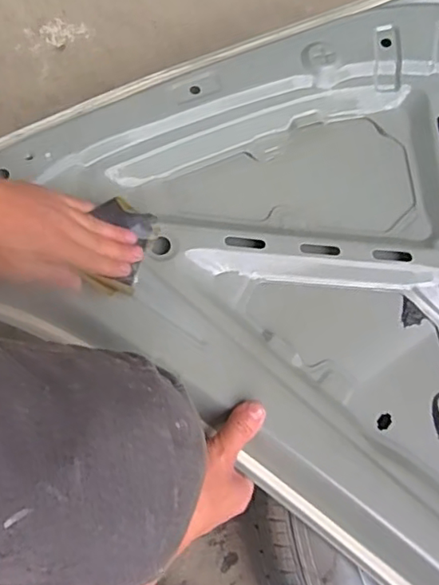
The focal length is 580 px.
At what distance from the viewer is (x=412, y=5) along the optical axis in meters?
0.636

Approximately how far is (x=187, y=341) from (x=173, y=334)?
0.046 ft

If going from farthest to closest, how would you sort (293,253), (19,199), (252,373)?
(293,253)
(252,373)
(19,199)

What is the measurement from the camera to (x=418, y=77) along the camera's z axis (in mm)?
625

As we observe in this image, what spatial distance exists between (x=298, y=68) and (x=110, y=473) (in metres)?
0.489

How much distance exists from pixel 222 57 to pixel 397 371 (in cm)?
37.3

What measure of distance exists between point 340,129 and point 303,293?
19.5 centimetres

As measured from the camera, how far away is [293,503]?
50.0cm

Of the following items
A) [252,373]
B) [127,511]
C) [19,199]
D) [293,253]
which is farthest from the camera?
[293,253]

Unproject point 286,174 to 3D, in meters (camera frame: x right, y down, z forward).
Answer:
(0.070, -0.128, 0.610)

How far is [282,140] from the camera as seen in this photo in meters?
0.616

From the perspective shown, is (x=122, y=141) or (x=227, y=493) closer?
(x=227, y=493)

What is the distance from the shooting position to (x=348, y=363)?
1.818ft

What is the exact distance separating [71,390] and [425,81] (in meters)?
0.525

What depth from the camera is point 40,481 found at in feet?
0.910

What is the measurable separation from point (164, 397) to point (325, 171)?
14.84 inches

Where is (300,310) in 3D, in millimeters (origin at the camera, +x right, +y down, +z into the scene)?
(76, 14, 558)

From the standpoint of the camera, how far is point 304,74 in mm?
614

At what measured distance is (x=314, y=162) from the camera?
61.6 centimetres

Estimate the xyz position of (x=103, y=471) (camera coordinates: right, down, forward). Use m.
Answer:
(-0.056, 0.083, 0.279)

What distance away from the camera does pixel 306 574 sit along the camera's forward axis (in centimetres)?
49.4

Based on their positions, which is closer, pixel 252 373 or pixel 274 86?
pixel 252 373

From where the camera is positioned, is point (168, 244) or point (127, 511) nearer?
point (127, 511)
